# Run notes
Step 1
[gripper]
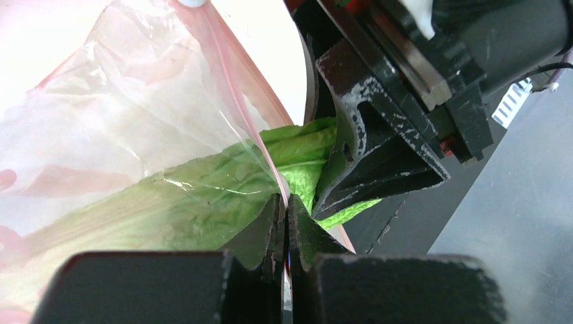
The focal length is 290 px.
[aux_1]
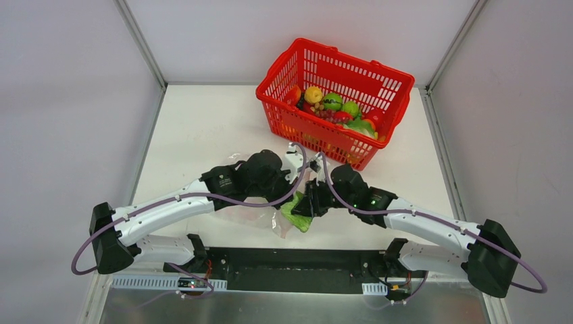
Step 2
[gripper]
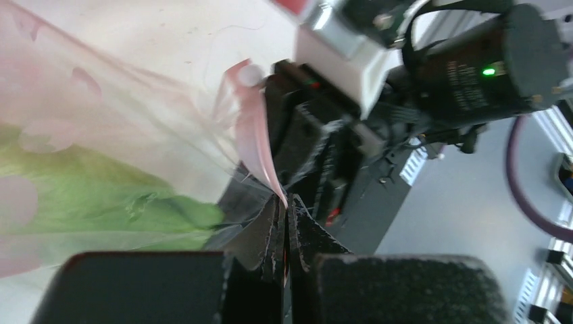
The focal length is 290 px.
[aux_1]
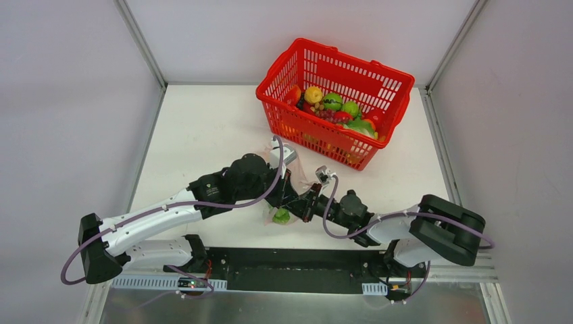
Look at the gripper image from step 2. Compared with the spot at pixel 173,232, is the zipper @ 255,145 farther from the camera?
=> No
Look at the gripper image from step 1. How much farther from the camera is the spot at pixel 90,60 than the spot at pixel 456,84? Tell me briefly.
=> Roughly 185 mm.
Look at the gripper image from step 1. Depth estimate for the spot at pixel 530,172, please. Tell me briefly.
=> The camera is 384 mm from the spot at pixel 530,172.
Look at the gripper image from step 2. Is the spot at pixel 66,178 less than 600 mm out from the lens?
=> Yes
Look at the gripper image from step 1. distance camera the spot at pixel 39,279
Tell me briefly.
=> 272 mm from the camera.
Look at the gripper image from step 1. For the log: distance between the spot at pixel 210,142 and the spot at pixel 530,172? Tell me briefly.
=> Roughly 417 mm in a straight line.
